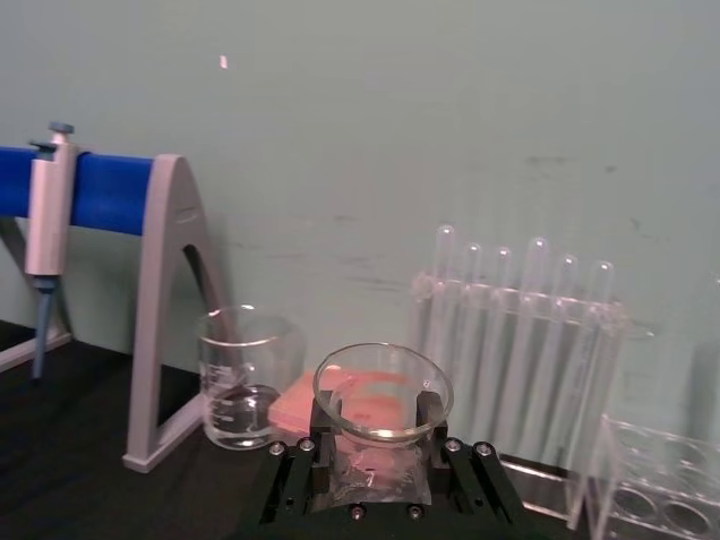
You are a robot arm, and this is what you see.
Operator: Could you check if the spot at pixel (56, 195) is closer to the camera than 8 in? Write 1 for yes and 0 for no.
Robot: 0
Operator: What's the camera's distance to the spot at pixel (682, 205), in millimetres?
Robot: 337 mm
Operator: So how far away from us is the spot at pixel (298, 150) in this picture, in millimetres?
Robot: 431 mm
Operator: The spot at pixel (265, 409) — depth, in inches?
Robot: 16.8 in
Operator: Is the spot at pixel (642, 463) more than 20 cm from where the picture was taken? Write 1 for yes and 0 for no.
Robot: 1
